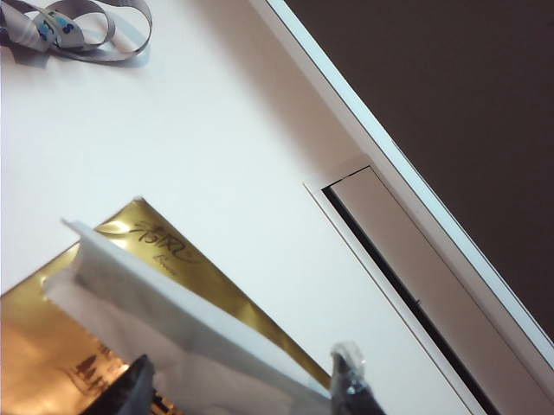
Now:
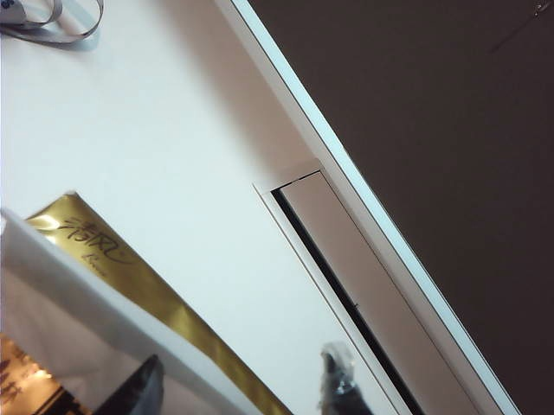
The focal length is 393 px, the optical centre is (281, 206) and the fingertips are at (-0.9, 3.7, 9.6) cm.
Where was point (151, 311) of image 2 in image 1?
[220, 306]
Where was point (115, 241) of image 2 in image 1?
[182, 242]
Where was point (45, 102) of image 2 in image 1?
[106, 117]
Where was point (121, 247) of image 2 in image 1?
[187, 248]
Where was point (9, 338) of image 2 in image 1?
[94, 335]
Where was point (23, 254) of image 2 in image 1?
[96, 262]
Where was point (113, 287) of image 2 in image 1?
[184, 285]
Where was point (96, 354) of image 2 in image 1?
[174, 348]
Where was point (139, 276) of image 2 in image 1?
[206, 274]
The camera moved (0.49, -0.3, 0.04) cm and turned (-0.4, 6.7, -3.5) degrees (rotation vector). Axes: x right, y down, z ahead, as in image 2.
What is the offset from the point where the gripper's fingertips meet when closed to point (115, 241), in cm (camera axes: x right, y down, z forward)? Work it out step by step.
In image 1: (182, 242)
Lens distortion: small
With the camera's turn undone = (182, 242) rotated by (0.4, -6.7, 3.5) degrees = (129, 233)
Parallax in x = 129 - 115 = 14 px
Pixels from centre = 129 - 281 = -152 px
Depth = (focal length * move right - pixels from centre * move ahead) / parallax = (393 * 0.49 - (-152) * 0.04) / 14 = (192.57 - (-6.08)) / 14 = 198.65 / 14 = 14.2 cm
Right of the camera = (x - centre x) * depth / focal length = (115 - 281) * 14.2 / 393 = -6.0 cm
Down from the camera = (y - centre y) * depth / focal length = (241 - 206) * 14.2 / 393 = 1.3 cm
From the fingertips = (right, down, depth) - fingertips = (-6.0, 1.3, 14.2) - (-0.9, 3.7, 9.6) = (-5.1, -2.4, 4.6) cm
If I closed now, would that point be between the fingertips? no
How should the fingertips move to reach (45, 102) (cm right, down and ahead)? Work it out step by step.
In image 1: (106, 117)
Lens distortion: small
With the camera's turn undone = (106, 117) rotated by (0.4, -6.7, 3.5) degrees = (54, 96)
Parallax in x = 54 - 45 = 9 px, too small to triangulate
Depth by eye: about 22.6 cm
Right of the camera = (x - centre x) * depth / focal length = (45 - 281) * 22.6 / 393 = -13.6 cm
Down from the camera = (y - centre y) * depth / focal length = (102 - 206) * 22.6 / 393 = -6.0 cm
From the fingertips = (right, down, depth) - fingertips = (-13.6, -6.0, 22.6) - (-0.9, 3.7, 9.6) = (-12.7, -9.7, 13.0) cm
If I closed now, would that point be between the fingertips? no
